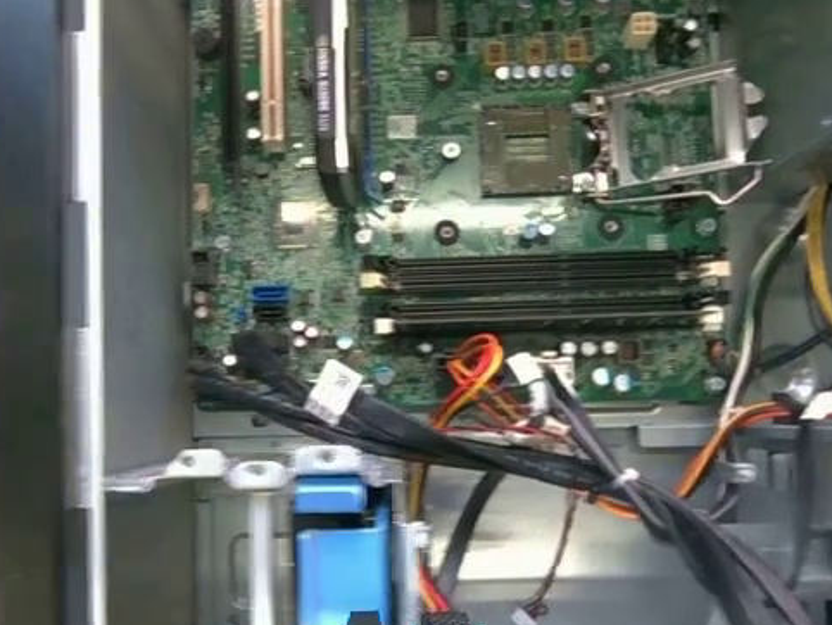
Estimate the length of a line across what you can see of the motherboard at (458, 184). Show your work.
Physical size ≈ 23.7 cm
Opposite edges: (195, 184), (724, 184)
Apparent size = 724 - 195 = 529 px
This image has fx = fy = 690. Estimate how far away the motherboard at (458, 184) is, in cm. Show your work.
Distance = focal length · physical size / apparent size = 690 · 23.7 / 529 = 30.9 cm
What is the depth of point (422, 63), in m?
0.322
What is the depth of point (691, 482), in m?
0.292
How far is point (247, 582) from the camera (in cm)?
32.8
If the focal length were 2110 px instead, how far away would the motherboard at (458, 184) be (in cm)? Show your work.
Distance = focal length · physical size / apparent size = 2110 · 23.7 / 529 = 94.5 cm
